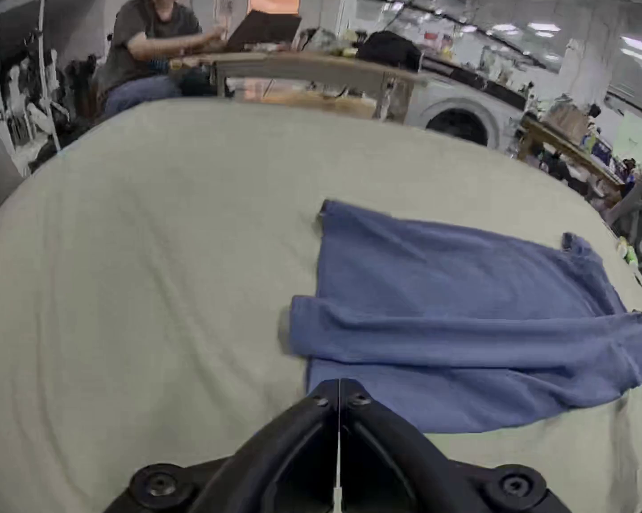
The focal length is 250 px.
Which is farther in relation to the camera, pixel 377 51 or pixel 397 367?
pixel 377 51

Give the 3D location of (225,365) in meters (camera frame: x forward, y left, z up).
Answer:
(0.170, 0.073, -0.080)

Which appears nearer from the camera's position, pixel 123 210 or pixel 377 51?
pixel 123 210

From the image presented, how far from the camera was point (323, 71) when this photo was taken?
801 millimetres

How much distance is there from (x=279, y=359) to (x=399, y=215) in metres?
0.243

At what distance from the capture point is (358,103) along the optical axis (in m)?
1.297

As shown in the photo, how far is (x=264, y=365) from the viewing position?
17.5cm

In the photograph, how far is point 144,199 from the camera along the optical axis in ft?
0.960

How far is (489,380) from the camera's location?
178 millimetres

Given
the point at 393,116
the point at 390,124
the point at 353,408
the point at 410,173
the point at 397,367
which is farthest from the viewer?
the point at 393,116

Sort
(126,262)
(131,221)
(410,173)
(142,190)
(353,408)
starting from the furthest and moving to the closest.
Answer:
(410,173)
(142,190)
(131,221)
(126,262)
(353,408)

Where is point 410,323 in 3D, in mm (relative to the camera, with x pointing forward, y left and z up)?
(210, -79, -59)

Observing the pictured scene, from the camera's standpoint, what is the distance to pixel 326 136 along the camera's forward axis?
51.7cm

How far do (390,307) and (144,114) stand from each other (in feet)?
2.914

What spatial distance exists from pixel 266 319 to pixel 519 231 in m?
0.447

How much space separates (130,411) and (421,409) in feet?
0.730

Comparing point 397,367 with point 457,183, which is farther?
point 457,183

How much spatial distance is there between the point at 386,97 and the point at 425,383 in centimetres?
120.8

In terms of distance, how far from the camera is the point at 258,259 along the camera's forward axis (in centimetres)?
24.6

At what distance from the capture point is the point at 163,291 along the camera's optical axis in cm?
20.5

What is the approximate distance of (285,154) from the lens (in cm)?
41.9

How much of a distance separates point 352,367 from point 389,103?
1243 millimetres

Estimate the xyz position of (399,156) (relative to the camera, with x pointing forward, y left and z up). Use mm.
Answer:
(491, -162, 212)
